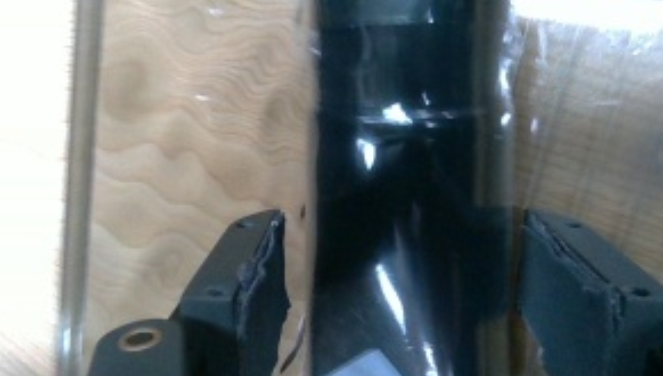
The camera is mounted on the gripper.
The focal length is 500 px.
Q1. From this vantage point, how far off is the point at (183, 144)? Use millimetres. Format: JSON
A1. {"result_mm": 161}

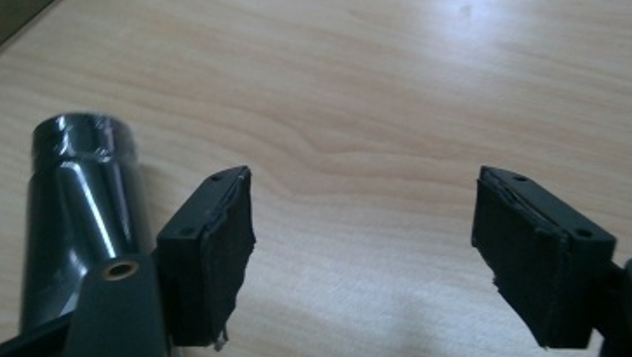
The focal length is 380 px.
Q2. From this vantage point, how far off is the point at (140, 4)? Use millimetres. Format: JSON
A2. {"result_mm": 254}

